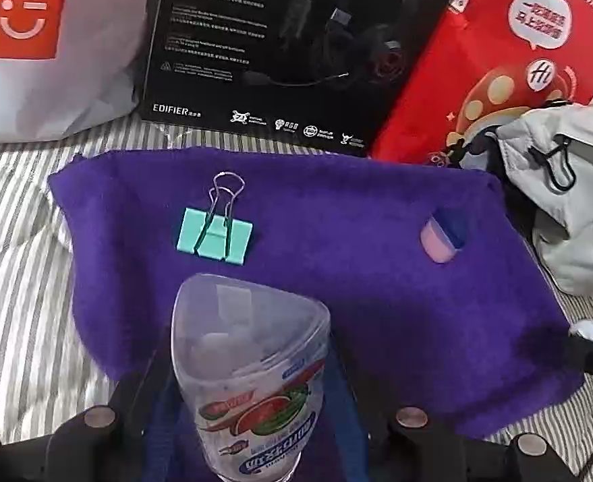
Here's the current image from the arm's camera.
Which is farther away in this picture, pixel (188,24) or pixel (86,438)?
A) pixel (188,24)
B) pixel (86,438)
A)
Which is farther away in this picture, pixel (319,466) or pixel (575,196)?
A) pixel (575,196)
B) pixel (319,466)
A)
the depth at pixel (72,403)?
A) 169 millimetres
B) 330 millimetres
A)
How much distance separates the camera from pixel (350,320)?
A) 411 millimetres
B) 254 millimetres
B)
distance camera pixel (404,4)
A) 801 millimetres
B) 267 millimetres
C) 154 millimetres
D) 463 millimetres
B)
